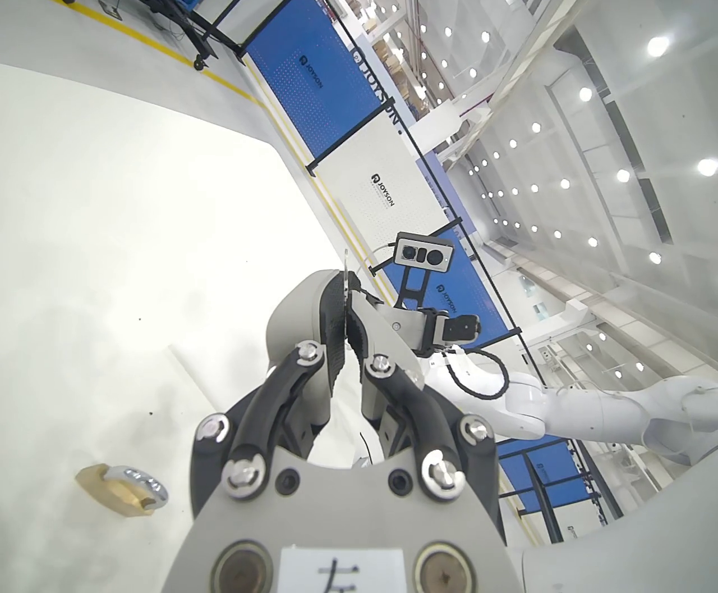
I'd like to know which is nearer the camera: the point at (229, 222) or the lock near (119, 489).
the lock near (119, 489)
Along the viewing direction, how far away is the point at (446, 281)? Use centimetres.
approx. 302.8 cm
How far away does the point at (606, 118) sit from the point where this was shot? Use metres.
approx. 4.009 m
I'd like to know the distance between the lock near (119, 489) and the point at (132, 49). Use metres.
approx. 2.275 m
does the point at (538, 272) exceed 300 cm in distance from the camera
yes
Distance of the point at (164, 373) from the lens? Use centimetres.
approx. 22.9 cm
